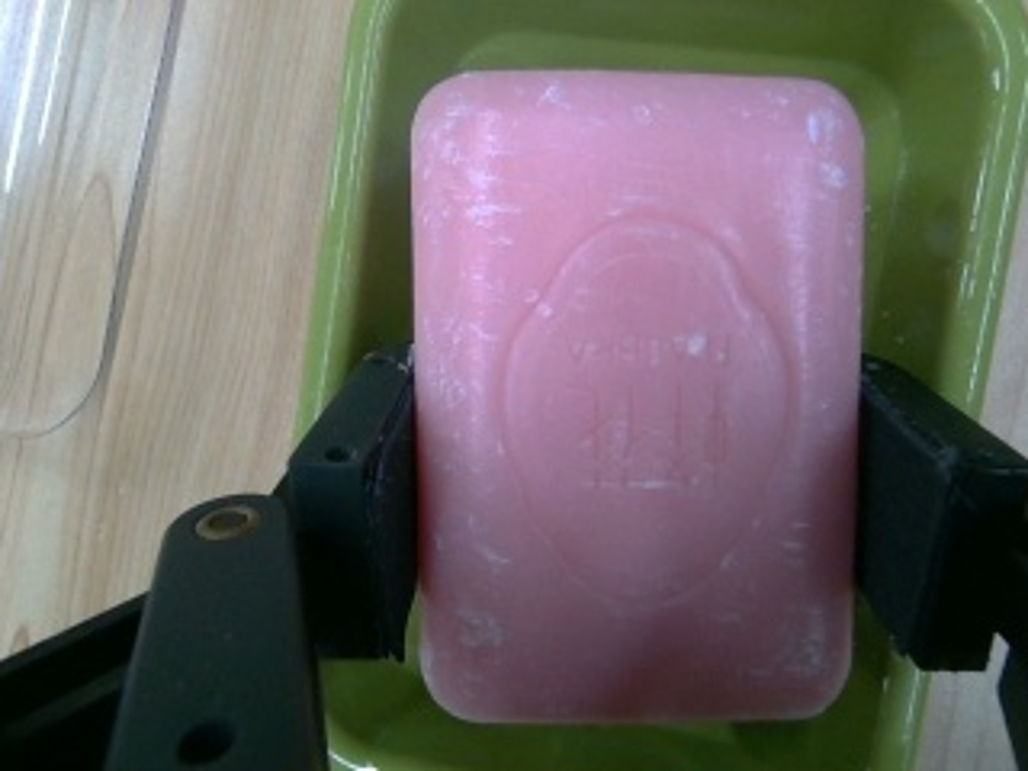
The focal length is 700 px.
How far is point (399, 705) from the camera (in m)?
0.10
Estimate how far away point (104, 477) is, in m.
0.14
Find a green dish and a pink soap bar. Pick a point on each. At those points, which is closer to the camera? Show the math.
Green dish: pixel (930, 59), depth ≈ 9.4 cm
Pink soap bar: pixel (640, 200), depth ≈ 6.5 cm
Compare the depths: 6.5 < 9.4
Closer to the camera: pink soap bar
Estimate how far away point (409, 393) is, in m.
0.08
